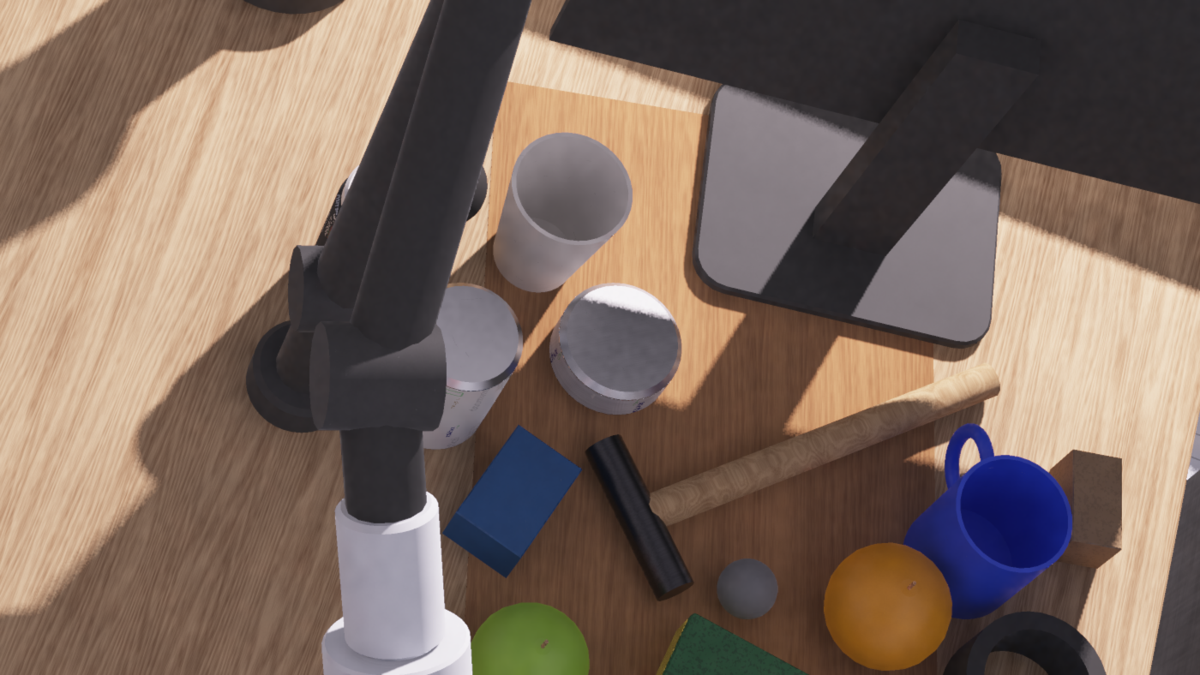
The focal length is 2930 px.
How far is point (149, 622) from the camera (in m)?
1.823
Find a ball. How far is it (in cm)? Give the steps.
Location: (747, 588)
Opposite edges: (717, 588), (777, 588)
Apparent span = 777 - 717 = 60 px
Real span ~ 3.9 cm
Depth = focal length * real span / apparent span = 2930 * 3.9 / 60 = 190.4 cm
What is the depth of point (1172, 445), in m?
2.075
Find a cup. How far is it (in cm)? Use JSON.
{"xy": [561, 204], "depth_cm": 198.6}
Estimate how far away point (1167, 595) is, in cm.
253.2
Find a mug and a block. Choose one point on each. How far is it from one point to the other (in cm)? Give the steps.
Mug: pixel (998, 522), depth ~ 199.9 cm
Block: pixel (512, 501), depth ~ 187.5 cm
Offset in the image plane ~ 32.8 cm
Depth offset = 199.9 - 187.5 = 12.4 cm
Straight-line distance = sqrt(offset in the image plane**2 + depth offset**2) = sqrt(32.8**2 + 12.4**2) = 35.1 cm
